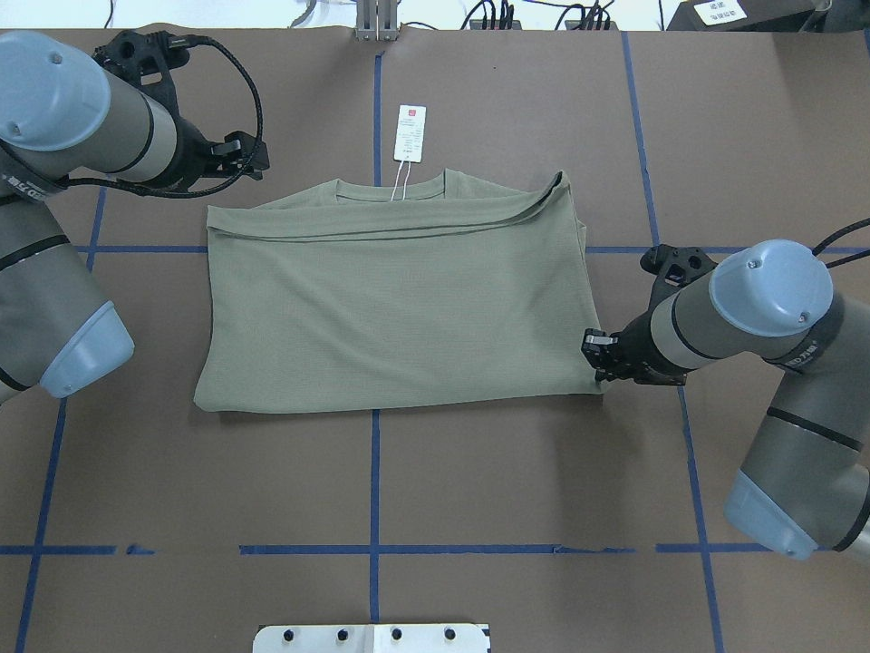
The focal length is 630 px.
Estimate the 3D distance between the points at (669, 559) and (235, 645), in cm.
51.7
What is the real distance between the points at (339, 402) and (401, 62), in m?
0.570
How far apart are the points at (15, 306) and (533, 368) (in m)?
0.585
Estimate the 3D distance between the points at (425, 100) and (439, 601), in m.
0.719
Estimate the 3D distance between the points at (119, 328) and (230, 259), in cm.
37.7
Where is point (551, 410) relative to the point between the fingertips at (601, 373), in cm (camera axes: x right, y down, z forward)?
-6.1, 4.9, 1.2
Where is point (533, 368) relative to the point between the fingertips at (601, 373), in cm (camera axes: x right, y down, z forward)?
-8.4, -0.5, 1.3
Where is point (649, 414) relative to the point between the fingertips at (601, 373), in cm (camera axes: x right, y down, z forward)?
6.6, 5.4, 1.1
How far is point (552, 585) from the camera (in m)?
0.746
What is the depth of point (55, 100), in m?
0.411
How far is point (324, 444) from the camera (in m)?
0.798
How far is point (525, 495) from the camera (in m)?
0.785
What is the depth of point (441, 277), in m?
0.872
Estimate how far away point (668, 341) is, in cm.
60.3
